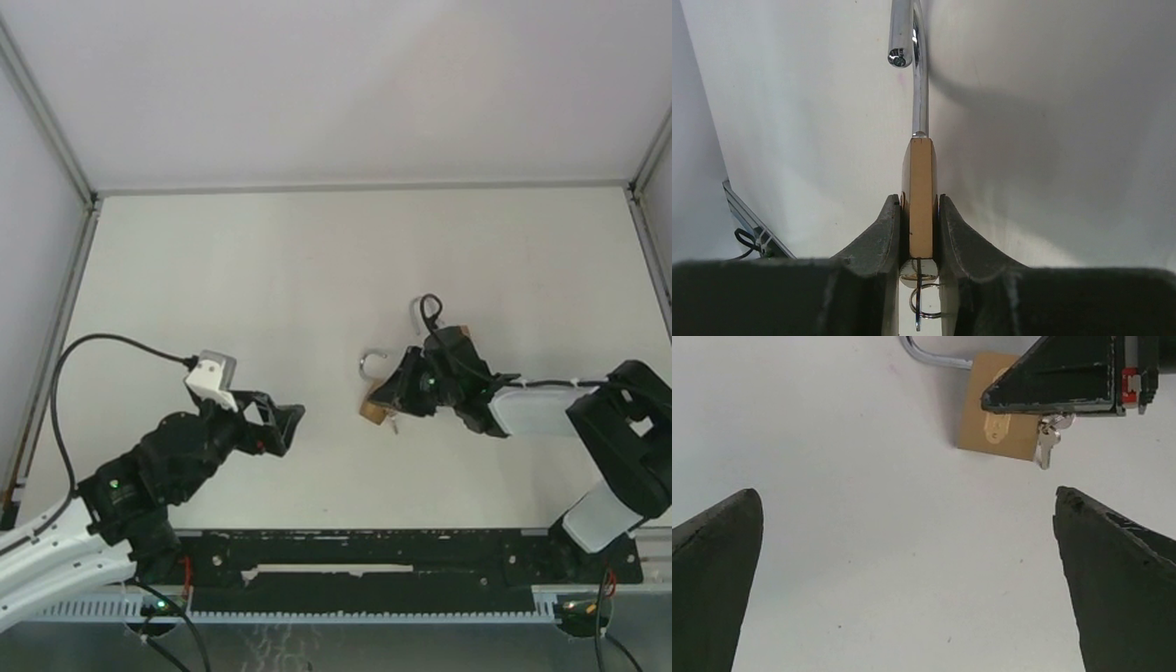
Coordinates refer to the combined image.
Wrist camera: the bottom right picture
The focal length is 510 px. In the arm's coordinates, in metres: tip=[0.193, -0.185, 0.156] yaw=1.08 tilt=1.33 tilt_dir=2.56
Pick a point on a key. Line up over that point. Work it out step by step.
Key: at (1046, 443)
Spot straight below the gripper: (819, 583)
Offset right in the image ≈ 0.141 m
Offset up in the image ≈ 0.093 m
Image right, in the arm's axes = (cos(yaw), sin(yaw)) = (cos(1.08), sin(1.08)) = (0.471, 0.882)
Image up, in the arm's axes = (-sin(yaw), cos(yaw)) = (-0.882, 0.471)
Move = offset right × image right + offset up × image up = 0.141 × (0.471, 0.882) + 0.093 × (-0.882, 0.471) = (-0.016, 0.168) m
Goal = tip + move = (0.193, -0.185) + (-0.016, 0.168) = (0.177, -0.017) m
Distance to move = √((-0.016)² + 0.168²) = 0.169 m
Already lined up (within 0.02 m)? 0.169 ≥ 0.02, so no
